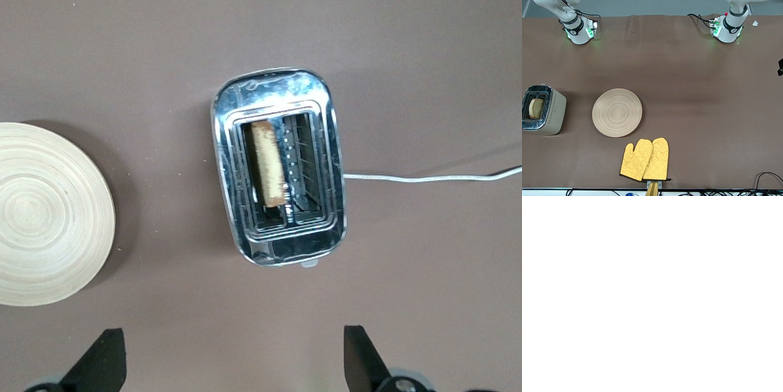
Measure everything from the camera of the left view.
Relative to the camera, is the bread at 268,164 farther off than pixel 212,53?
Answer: no
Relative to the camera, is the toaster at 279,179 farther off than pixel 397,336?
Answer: no
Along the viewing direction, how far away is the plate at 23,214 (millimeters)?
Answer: ~602 mm
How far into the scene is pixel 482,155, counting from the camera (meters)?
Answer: ~0.675 m
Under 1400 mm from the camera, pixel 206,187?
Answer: yes
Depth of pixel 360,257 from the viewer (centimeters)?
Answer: ~69.4 cm
